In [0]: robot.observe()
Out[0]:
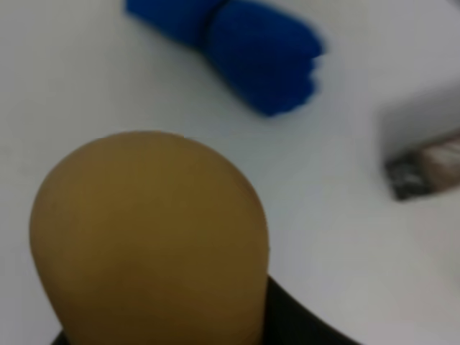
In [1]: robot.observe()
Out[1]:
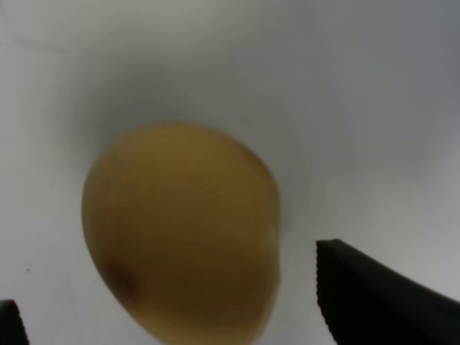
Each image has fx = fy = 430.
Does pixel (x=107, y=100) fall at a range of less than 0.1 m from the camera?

no

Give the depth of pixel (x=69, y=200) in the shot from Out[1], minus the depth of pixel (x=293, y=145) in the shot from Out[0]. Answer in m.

-0.17 m

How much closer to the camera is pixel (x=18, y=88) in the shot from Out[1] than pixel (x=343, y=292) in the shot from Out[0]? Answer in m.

0.16 m

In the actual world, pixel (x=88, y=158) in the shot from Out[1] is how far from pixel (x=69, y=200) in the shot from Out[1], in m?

0.02 m

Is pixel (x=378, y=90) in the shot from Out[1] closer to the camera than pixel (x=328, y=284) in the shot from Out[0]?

yes

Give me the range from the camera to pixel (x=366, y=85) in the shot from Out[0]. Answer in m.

0.37 m

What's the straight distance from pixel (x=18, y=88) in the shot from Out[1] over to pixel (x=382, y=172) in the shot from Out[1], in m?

0.15 m

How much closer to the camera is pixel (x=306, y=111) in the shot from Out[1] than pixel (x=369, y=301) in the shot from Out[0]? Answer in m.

0.16 m

